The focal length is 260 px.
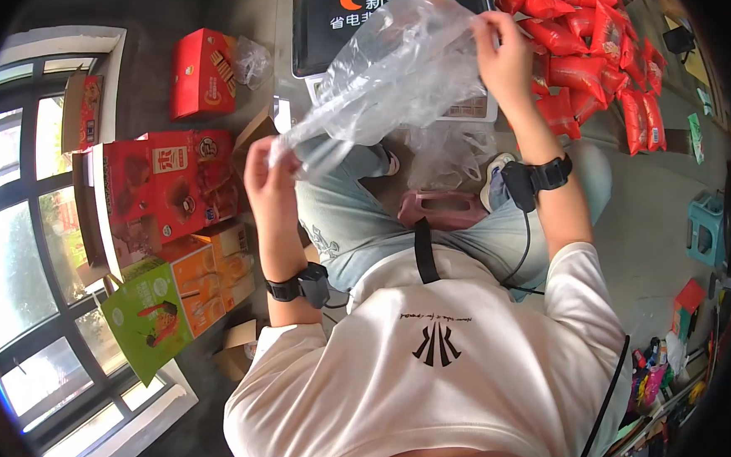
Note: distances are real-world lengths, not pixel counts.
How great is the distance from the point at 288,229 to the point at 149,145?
789 millimetres

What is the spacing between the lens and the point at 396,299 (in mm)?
342

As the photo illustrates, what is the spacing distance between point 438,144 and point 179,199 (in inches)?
37.98

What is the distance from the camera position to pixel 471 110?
0.373m

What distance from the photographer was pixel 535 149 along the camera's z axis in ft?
0.845

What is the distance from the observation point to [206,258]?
938 millimetres

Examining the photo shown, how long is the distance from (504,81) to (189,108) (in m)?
1.135

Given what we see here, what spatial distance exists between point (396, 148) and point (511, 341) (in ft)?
2.563

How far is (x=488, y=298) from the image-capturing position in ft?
0.980

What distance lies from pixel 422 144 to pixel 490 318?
0.600 metres

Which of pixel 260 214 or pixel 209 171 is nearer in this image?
pixel 260 214

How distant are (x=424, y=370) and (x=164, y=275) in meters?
0.940

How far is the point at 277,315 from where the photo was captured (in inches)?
15.11

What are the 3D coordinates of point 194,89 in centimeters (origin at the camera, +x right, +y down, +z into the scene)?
(-72.4, -58.7, 79.2)

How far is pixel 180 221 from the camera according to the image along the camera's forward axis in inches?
31.93

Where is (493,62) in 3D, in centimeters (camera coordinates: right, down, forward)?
(14.5, -18.2, 21.5)

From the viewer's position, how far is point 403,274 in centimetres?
42.0

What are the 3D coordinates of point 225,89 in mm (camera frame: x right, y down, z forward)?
(-659, -656, 955)

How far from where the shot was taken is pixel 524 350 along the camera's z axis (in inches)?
7.50
